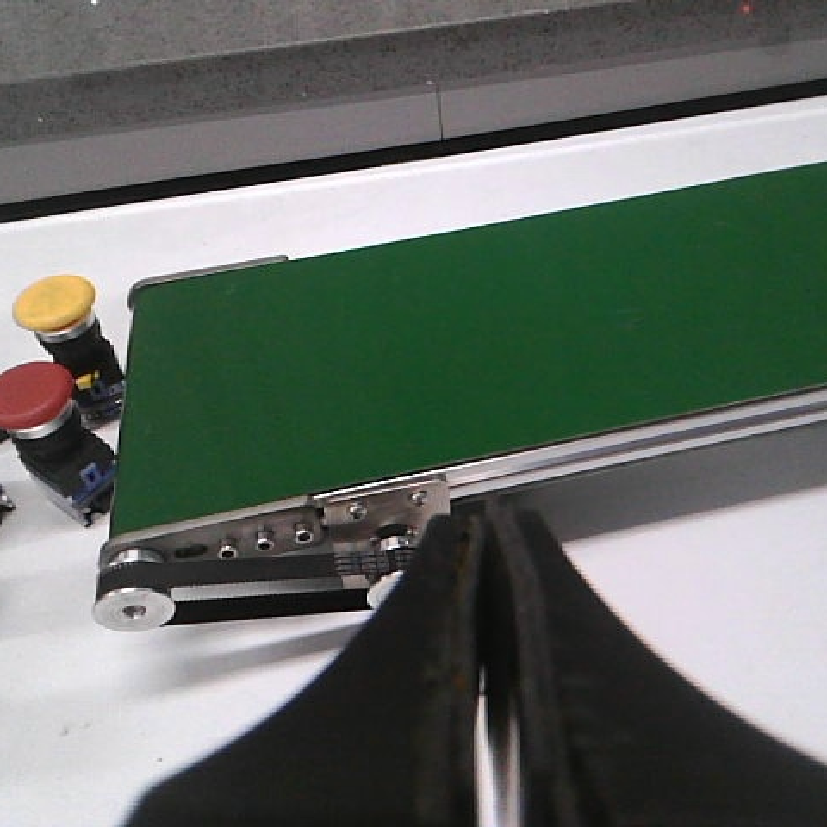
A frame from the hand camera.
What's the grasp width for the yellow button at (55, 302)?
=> ~1.4 in
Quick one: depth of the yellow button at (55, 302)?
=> ~16.1 in
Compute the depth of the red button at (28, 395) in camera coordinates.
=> ~14.4 in
